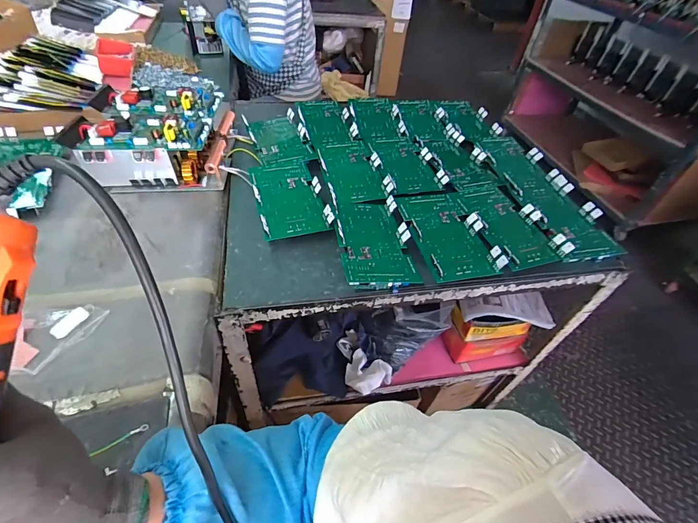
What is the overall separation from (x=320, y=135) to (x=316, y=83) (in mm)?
792

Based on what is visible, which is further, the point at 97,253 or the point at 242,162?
the point at 242,162

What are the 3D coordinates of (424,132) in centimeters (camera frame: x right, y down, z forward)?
(22.5, -38.6, 104.1)

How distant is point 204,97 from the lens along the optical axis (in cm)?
82.6

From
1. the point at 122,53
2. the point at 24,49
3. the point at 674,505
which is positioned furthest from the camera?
the point at 122,53

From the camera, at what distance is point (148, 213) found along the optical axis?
68.5 centimetres

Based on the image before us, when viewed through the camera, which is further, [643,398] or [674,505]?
[643,398]

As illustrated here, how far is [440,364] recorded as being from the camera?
1001mm

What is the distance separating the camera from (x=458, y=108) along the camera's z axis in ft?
3.953

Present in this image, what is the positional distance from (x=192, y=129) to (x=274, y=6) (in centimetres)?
79.9

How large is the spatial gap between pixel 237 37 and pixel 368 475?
143.5 cm

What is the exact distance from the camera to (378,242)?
64.5 cm

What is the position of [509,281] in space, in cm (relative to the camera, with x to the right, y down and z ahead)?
(30.4, 3.7, 66.3)

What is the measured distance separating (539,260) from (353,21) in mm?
2222

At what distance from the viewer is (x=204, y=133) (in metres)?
0.716

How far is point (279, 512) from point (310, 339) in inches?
22.78

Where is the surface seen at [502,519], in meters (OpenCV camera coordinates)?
(0.078, 0.130, 0.178)

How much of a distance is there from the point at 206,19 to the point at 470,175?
3.745 ft

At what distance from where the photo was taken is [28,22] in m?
1.070

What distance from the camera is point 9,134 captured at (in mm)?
777

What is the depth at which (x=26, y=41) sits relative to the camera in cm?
102.8

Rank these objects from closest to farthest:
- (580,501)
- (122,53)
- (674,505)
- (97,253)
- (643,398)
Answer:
(580,501)
(97,253)
(674,505)
(643,398)
(122,53)

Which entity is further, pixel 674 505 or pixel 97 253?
pixel 674 505
